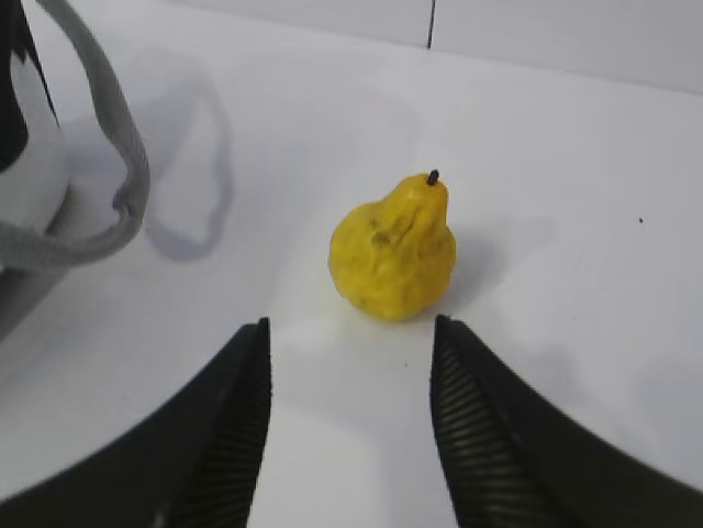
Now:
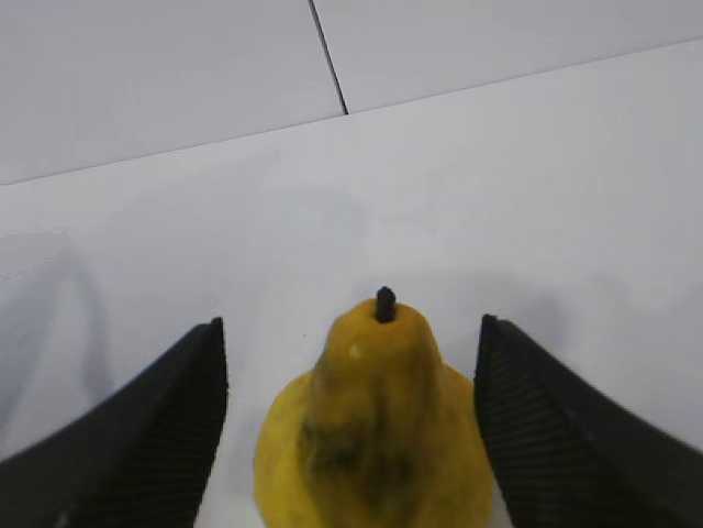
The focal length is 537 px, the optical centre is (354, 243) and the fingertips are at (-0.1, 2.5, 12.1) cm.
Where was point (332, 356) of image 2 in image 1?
[399, 192]
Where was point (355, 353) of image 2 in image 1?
[411, 194]
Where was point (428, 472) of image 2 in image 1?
[420, 258]
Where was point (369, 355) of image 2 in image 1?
[417, 197]
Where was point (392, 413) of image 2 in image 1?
[416, 225]
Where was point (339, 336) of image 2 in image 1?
[406, 184]
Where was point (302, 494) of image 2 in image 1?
[363, 249]
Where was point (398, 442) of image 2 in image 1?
[412, 240]
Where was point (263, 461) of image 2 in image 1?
[341, 234]
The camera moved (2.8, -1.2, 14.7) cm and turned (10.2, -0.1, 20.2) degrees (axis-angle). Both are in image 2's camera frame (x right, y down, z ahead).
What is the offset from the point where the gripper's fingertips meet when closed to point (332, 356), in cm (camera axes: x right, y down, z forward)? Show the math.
In image 1: (399, 192)
Lens distortion: small
Corrected for the turn = (399, 192) rotated by (-10.2, 0.1, -20.2) degrees = (396, 273)
Disparity in y = 273 - 356 = -83 px
Pixels from centre = 273 - 243 = 30 px
Depth = (focal length * move down - pixels from centre * move ahead) / disparity = (537 * (-1.2) - 30 * 14.7) / (-83) = (-644.4 - 441) / (-83) = -1085.4 / (-83) = 13.1 cm
Right of the camera = (x - centre x) * depth / focal length = (332 - 354) * 13.1 / 537 = -0.5 cm
Down from the camera = (y - centre y) * depth / focal length = (356 - 243) * 13.1 / 537 = 2.8 cm
Offset = (right, down, depth) - fingertips = (-0.5, 2.8, 13.1) - (-0.1, 2.5, 12.1) = (-0.4, 0.3, 1.0) cm
Would closing now pinch that exact spot? maybe
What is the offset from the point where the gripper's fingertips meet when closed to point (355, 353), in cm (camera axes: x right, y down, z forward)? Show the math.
In image 1: (411, 194)
Lens distortion: small
Corrected for the turn = (411, 194) rotated by (-10.2, 0.1, -20.2) degrees = (408, 271)
Disparity in y = 271 - 353 = -82 px
Pixels from centre = 271 - 243 = 28 px
Depth = (focal length * move down - pixels from centre * move ahead) / disparity = (537 * (-1.2) - 28 * 14.7) / (-82) = (-644.4 - 411.6) / (-82) = -1056 / (-82) = 12.9 cm
Right of the camera = (x - centre x) * depth / focal length = (355 - 354) * 12.9 / 537 = 0.0 cm
Down from the camera = (y - centre y) * depth / focal length = (353 - 243) * 12.9 / 537 = 2.6 cm
Offset = (right, down, depth) - fingertips = (0.0, 2.6, 12.9) - (-0.1, 2.5, 12.1) = (0.1, 0.1, 0.8) cm
Would closing now pinch that exact spot? maybe
